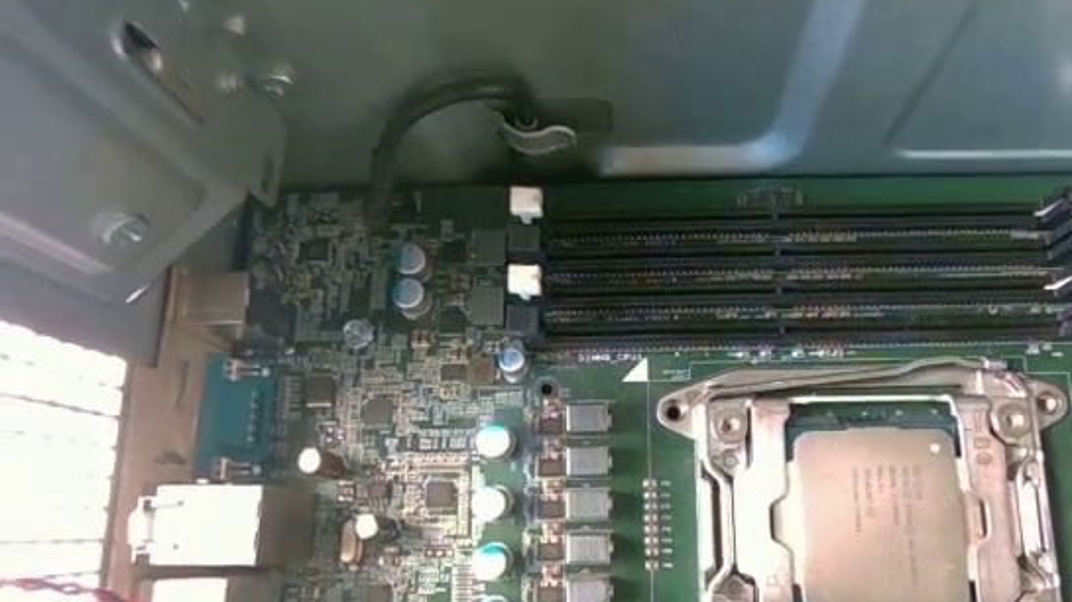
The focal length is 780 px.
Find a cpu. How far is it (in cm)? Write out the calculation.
Pixel: (866, 532)
Endpoints: (773, 527), (964, 517)
Apparent size = sqrt((964 - 773)^2 + (527 - 517)^2) = 191 px
Actual size ≈ 4.5 cm
Depth = focal length * actual size / apparent size = 780 * 4.5 / 191 = 18.4 cm
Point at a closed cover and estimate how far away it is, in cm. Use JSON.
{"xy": [1023, 457], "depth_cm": 18.8}
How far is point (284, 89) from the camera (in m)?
0.17
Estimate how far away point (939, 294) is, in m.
0.20
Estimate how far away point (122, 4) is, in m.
0.12
